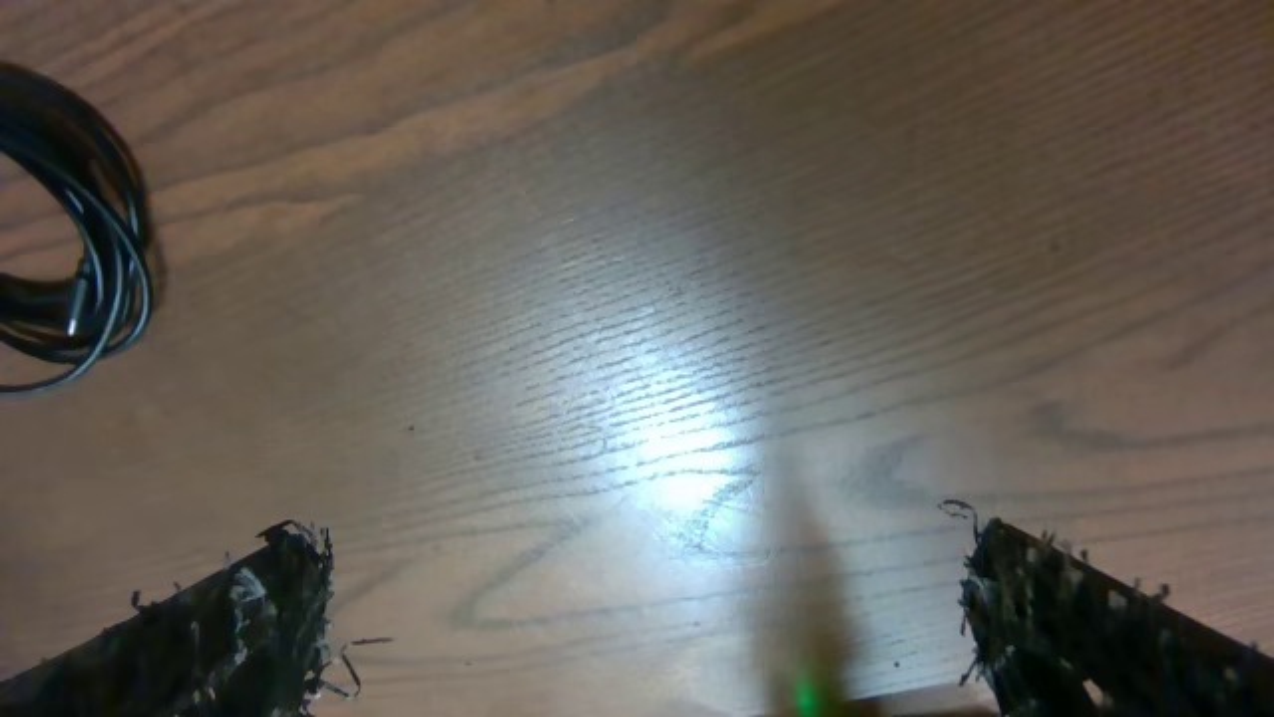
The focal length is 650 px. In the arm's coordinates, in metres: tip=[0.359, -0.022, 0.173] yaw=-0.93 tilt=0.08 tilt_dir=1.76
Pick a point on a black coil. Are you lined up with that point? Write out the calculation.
Black coil: at (72, 319)
Where the gripper would land: (666, 269)
Gap right in the image ~ -0.264 m
Gap up in the image ~ -0.026 m
Image right, in the arm's axes = (cos(yaw), sin(yaw)) = (cos(-0.93), sin(-0.93)) = (0.598, -0.802)
Image up, in the arm's axes = (-sin(yaw), cos(yaw)) = (0.802, 0.598)
Move = gap right * image right + gap up * image up = -0.264 * (0.598, -0.802) + (-0.026) * (0.802, 0.598) = (-0.179, 0.196) m
New position = tip + move = (0.359, -0.022) + (-0.179, 0.196) = (0.180, 0.174) m
Length of the move = sqrt((-0.179)**2 + 0.196**2) = 0.265 m
Lined up (within 0.02 m)? 0.265 >= 0.02, so no
